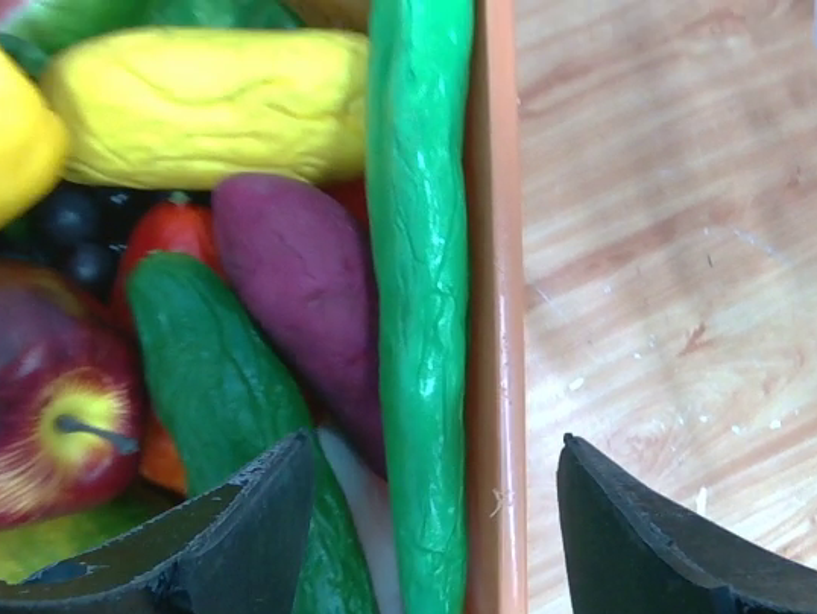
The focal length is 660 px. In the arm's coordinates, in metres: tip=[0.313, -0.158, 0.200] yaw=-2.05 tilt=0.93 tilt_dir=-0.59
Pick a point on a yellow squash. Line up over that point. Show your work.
Yellow squash: at (195, 105)
Going straight down, the gripper lands at: (418, 438)
Offset right in the image ≈ -0.064 m
Offset up in the image ≈ 0.093 m
Image right, in the arm's axes = (cos(yaw), sin(yaw)) = (cos(-2.05), sin(-2.05)) = (-0.461, -0.887)
Image up, in the arm's axes = (-sin(yaw), cos(yaw)) = (0.887, -0.461)
Move = offset right × image right + offset up × image up = -0.064 × (-0.461, -0.887) + 0.093 × (0.887, -0.461) = (0.112, 0.014) m
New position = tip + move = (0.313, -0.158) + (0.112, 0.014) = (0.425, -0.144) m
Length of the move = √(0.112² + 0.014²) = 0.113 m
Lined up before moving (within 0.02 m)? 0.113 ≥ 0.02, so no
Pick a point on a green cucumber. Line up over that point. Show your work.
Green cucumber: at (230, 409)
Going straight down, the gripper lands at: (418, 438)
Offset right in the image ≈ -0.051 m
Offset up in the image ≈ 0.006 m
Image right, in the arm's axes = (cos(yaw), sin(yaw)) = (cos(-2.05), sin(-2.05)) = (-0.461, -0.887)
Image up, in the arm's axes = (-sin(yaw), cos(yaw)) = (0.887, -0.461)
Move = offset right × image right + offset up × image up = -0.051 × (-0.461, -0.887) + 0.006 × (0.887, -0.461) = (0.029, 0.042) m
New position = tip + move = (0.313, -0.158) + (0.029, 0.042) = (0.342, -0.116) m
Length of the move = √(0.029² + 0.042²) = 0.051 m
Lined up before moving (within 0.02 m)? 0.051 ≥ 0.02, so no
